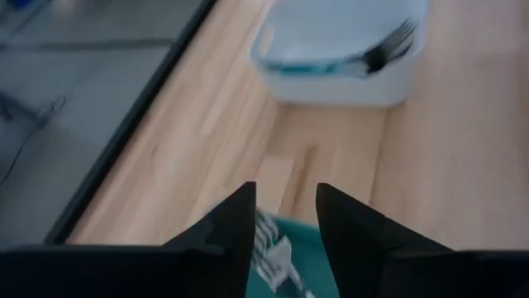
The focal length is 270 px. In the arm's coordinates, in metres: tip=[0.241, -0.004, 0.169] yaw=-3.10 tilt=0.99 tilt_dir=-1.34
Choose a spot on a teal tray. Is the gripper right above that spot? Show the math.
Teal tray: pixel (309, 256)
Where the gripper would land: (330, 278)
Gap right in the image ≈ -0.018 m
Gap up in the image ≈ 0.021 m
Image right, in the arm's axes = (cos(yaw), sin(yaw)) = (cos(-3.10), sin(-3.10)) = (-0.999, -0.042)
Image up, in the arm's axes = (-sin(yaw), cos(yaw)) = (0.042, -0.999)
Move = gap right × image right + gap up × image up = -0.018 × (-0.999, -0.042) + 0.021 × (0.042, -0.999) = (0.019, -0.020) m
Target = tip + move = (0.241, -0.004) + (0.019, -0.020) = (0.260, -0.024) m
Length of the move = √(0.019² + (-0.020)²) = 0.028 m
Lined up (within 0.02 m)? 0.028 ≥ 0.02, so no
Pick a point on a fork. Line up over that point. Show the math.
Fork: pixel (388, 52)
Where the gripper would land: (330, 278)
Gap right in the image ≈ 0.105 m
Gap up in the image ≈ 0.232 m
Image right, in the arm's axes = (cos(yaw), sin(yaw)) = (cos(-3.10), sin(-3.10)) = (-0.999, -0.042)
Image up, in the arm's axes = (-sin(yaw), cos(yaw)) = (0.042, -0.999)
Move = gap right × image right + gap up × image up = 0.105 × (-0.999, -0.042) + 0.232 × (0.042, -0.999) = (-0.095, -0.236) m
Target = tip + move = (0.241, -0.004) + (-0.095, -0.236) = (0.146, -0.240) m
Length of the move = √((-0.095)² + (-0.236)²) = 0.254 m
Lined up before moving (within 0.02 m)? 0.254 ≥ 0.02, so no
